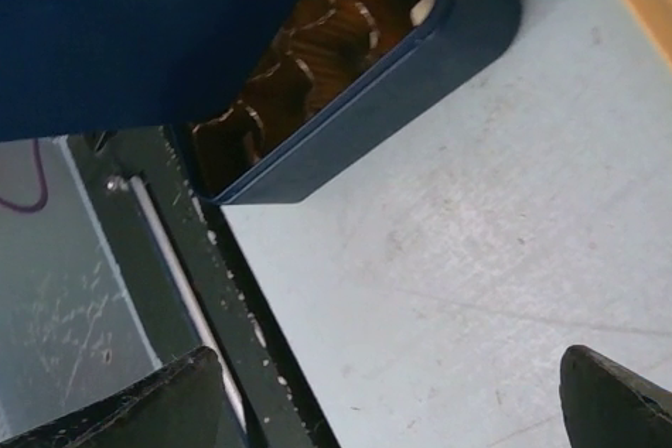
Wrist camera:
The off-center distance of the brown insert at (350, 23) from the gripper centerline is 1.8 cm left.
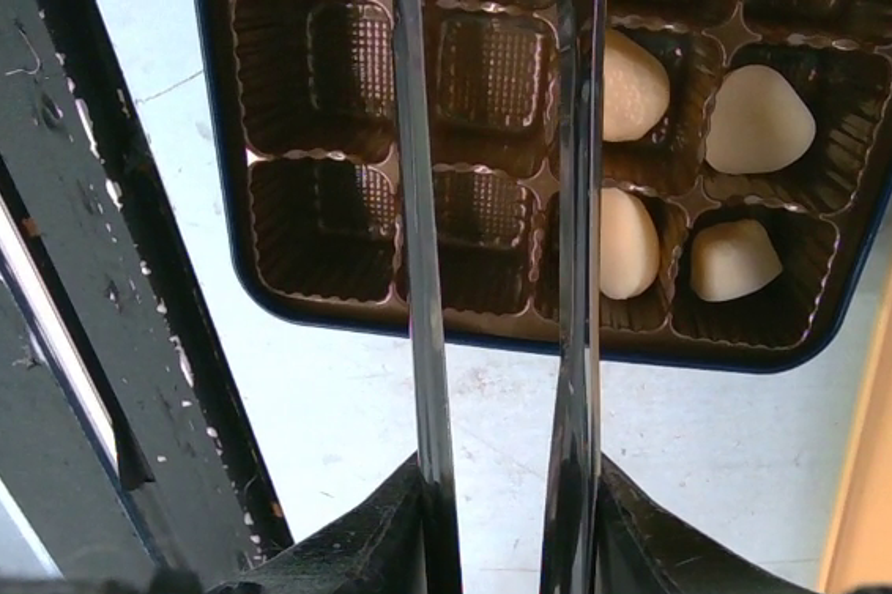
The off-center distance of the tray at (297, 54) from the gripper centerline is 6.4 cm left.
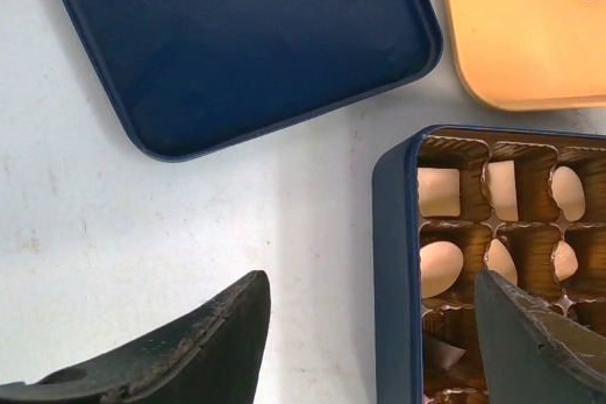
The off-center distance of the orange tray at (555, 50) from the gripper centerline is 12.3 cm right.
